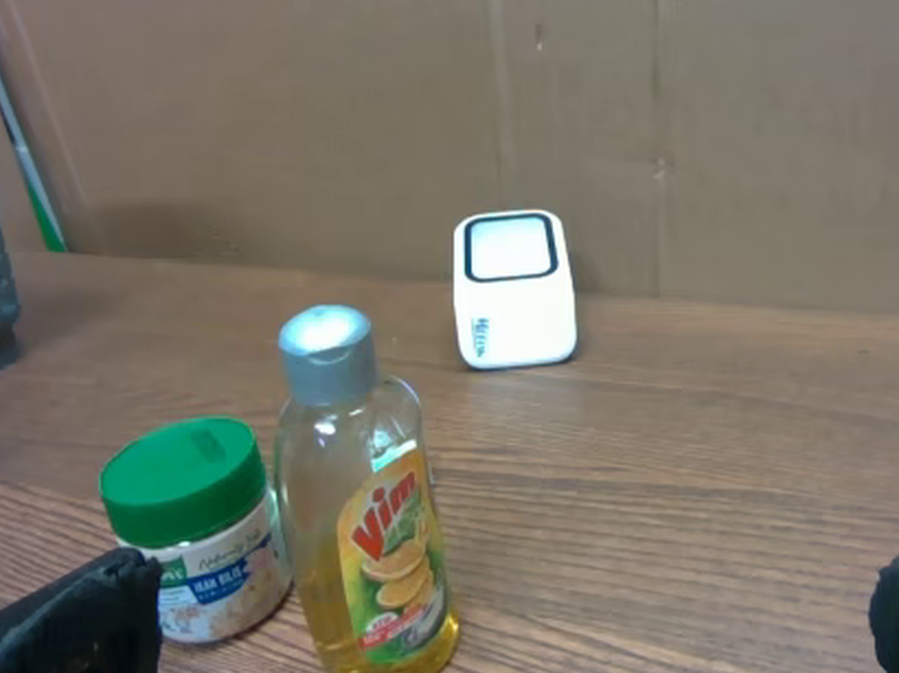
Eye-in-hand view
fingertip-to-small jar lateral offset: Left 0.150 meters.
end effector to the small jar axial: 0.172 meters.
